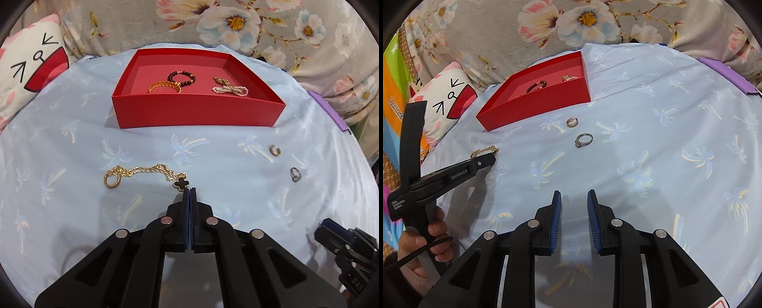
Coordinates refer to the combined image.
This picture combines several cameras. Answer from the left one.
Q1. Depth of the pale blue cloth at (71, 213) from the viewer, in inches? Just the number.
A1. 3.8

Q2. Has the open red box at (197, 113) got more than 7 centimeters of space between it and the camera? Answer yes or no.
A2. Yes

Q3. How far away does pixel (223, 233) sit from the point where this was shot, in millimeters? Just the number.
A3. 66

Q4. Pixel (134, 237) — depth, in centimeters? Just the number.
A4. 6.7

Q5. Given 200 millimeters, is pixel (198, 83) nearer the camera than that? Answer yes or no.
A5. No

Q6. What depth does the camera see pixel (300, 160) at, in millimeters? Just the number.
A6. 180

